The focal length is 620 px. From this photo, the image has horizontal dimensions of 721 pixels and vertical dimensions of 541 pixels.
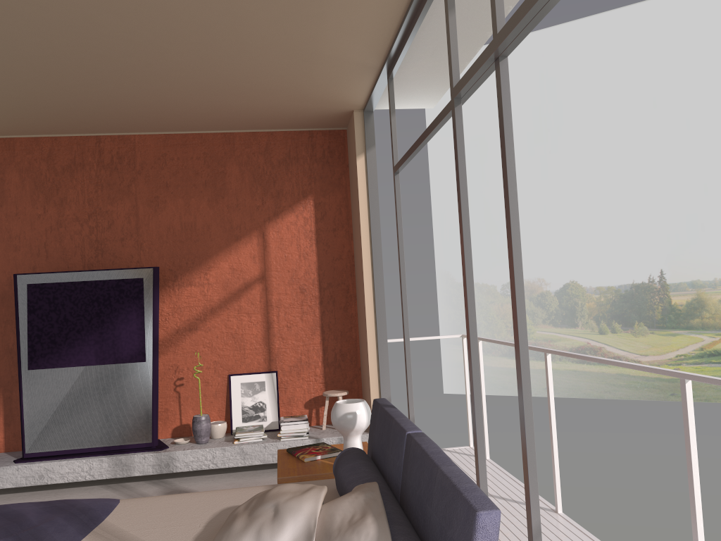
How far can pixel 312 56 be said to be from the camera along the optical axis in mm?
4331

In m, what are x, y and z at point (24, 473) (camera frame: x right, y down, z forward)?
(-2.75, 1.66, 5.11)

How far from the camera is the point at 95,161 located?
586cm

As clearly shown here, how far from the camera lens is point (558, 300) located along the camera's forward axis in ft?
69.9

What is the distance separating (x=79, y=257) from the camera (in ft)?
19.0

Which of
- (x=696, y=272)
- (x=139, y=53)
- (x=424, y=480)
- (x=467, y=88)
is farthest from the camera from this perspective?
(x=696, y=272)

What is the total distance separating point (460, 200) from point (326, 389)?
3560 mm

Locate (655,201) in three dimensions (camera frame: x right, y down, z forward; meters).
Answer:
(9.32, -2.17, 19.74)

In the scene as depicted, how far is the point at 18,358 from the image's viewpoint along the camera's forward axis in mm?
5298

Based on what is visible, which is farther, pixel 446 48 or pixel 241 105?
pixel 241 105

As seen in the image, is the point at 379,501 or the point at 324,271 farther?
the point at 324,271

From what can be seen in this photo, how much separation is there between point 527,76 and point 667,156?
5487 millimetres

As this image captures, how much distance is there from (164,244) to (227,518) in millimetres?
3721

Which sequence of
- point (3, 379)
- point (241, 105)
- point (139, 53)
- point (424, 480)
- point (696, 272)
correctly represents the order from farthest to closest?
1. point (696, 272)
2. point (3, 379)
3. point (241, 105)
4. point (139, 53)
5. point (424, 480)

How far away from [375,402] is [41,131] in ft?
14.4

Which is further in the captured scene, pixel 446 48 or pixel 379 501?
pixel 446 48

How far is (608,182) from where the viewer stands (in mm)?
20471

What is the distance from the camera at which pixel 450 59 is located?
2926 mm

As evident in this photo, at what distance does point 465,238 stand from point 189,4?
6.73 feet

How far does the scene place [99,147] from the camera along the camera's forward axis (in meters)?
5.88

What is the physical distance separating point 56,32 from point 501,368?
2046cm

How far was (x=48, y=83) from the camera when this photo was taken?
14.9ft

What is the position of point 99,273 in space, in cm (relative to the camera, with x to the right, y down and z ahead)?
(-228, 3, 545)
